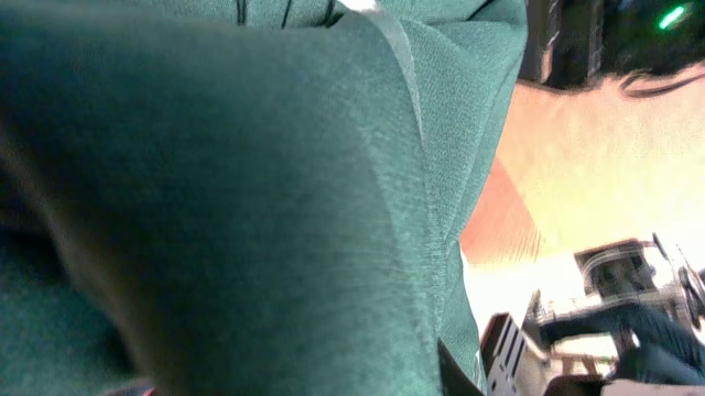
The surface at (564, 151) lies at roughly 73.9 centimetres from the camera.
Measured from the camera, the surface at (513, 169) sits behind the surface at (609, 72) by 54.5 centimetres.
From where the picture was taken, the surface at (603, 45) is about 24.5 centimetres away.
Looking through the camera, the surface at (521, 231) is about 78.3 centimetres away.
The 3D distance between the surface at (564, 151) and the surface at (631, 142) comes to 11.3 centimetres.
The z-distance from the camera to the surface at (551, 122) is 72.6 centimetres.
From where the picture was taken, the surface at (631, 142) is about 68.1 centimetres away.
